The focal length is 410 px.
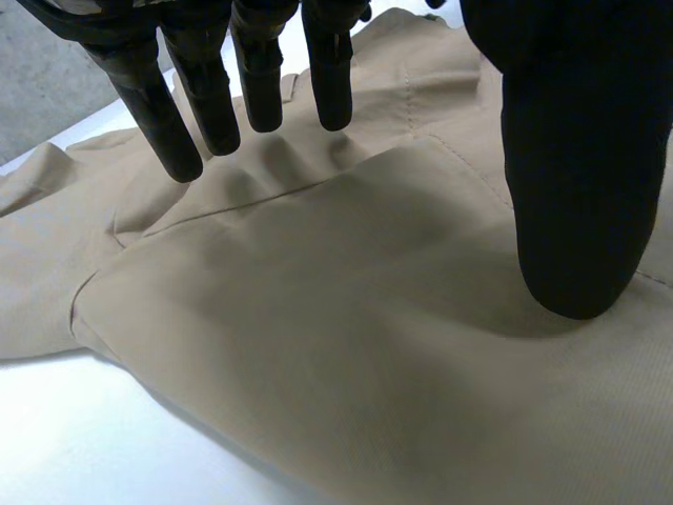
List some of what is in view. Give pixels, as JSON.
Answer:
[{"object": "cloth", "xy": [315, 317]}]

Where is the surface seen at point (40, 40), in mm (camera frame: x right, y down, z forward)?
(-464, -337, 640)

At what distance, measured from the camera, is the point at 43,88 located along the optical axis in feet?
2.150

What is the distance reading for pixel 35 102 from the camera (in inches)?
25.64

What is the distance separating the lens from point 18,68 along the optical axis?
0.629 m

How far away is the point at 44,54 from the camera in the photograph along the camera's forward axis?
64.7 centimetres

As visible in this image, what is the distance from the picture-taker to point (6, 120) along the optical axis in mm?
631

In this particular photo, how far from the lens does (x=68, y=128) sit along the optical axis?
0.683m

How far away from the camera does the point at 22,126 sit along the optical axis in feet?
2.122

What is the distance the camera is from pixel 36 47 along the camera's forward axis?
0.639 metres
